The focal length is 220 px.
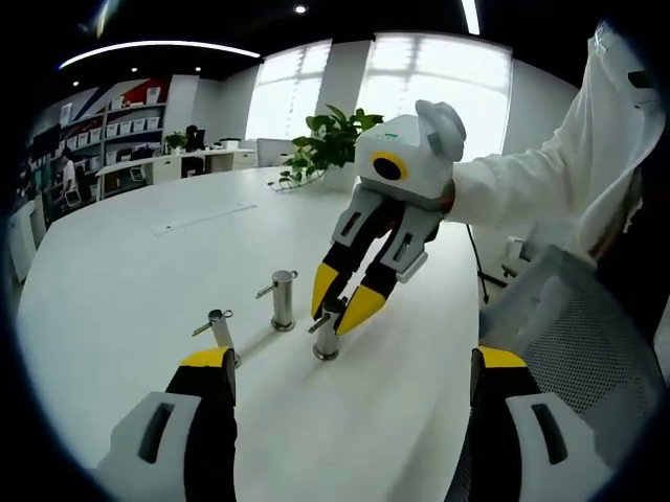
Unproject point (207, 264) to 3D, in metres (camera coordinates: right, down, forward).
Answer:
(-0.217, 0.014, 0.290)

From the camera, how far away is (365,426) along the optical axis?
0.141 meters

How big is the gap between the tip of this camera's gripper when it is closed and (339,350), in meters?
0.105

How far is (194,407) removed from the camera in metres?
0.045

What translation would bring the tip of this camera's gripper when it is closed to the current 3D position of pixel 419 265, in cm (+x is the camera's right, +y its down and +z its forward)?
(5.4, -5.0, 5.8)

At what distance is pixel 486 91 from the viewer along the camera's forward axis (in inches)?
59.18

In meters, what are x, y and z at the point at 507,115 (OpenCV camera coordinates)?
(1.616, -1.421, 1.470)

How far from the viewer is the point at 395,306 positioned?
0.292 m

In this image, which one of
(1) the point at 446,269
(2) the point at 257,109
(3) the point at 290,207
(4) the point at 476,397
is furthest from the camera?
(2) the point at 257,109

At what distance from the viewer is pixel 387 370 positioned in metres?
0.197

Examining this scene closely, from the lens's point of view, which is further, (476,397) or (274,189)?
(274,189)

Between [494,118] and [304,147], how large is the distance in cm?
210.2

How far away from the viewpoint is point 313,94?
2566mm

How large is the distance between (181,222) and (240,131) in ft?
14.094

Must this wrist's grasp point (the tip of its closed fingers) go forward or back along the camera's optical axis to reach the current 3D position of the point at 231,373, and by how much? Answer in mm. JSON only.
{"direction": "back", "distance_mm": 30}

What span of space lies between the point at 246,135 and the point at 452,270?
173.44 inches

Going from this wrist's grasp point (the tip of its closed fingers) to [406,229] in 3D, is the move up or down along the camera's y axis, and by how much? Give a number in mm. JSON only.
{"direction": "up", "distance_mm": 79}

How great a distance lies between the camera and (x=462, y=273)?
16.68 inches

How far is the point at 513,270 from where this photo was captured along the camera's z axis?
1242 mm

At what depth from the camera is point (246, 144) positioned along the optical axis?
337.8cm

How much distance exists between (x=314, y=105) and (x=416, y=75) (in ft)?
4.905

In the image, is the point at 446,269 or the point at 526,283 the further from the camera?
the point at 446,269

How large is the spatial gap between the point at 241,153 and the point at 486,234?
3279 mm

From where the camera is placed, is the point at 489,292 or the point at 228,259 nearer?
the point at 228,259

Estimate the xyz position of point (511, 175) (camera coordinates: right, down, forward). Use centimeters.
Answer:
(19.0, -9.3, 19.5)

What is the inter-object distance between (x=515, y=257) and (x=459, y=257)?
65.94 inches

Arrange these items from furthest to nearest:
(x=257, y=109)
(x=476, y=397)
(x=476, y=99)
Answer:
(x=257, y=109) > (x=476, y=99) > (x=476, y=397)
